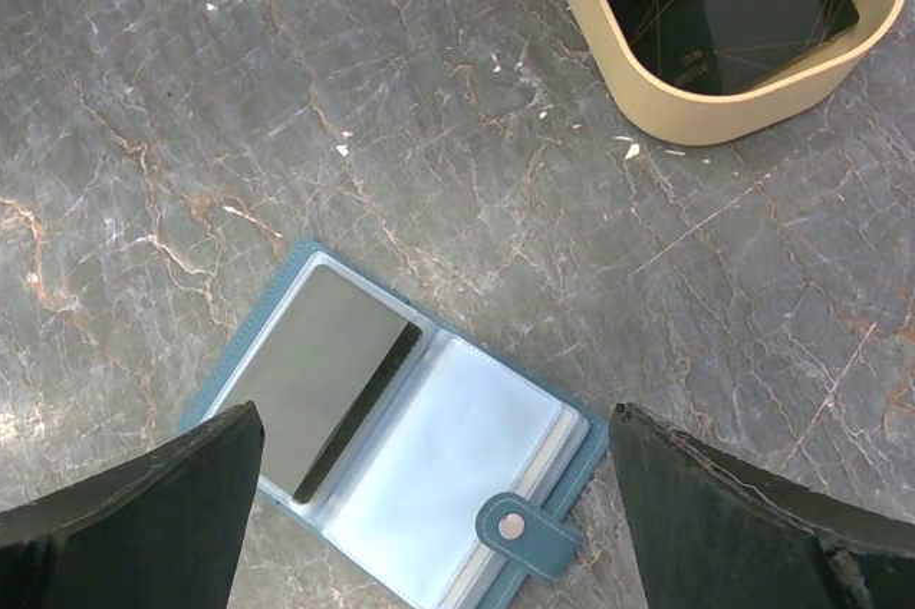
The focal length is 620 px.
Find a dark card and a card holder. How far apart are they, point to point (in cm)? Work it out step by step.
Dark card: pixel (711, 43), depth ≈ 24.7 cm
Card holder: pixel (467, 437), depth ≈ 24.1 cm
Gap in the image plane ≈ 18.5 cm
Depth gap = 24.7 - 24.1 = 0.6 cm
Total distance = sqrt(gap in the image plane^2 + depth gap^2) = sqrt(18.5^2 + 0.6^2) = 18.5 cm
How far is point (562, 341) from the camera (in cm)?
25.6
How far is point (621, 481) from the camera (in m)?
0.14
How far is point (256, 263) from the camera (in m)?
0.28
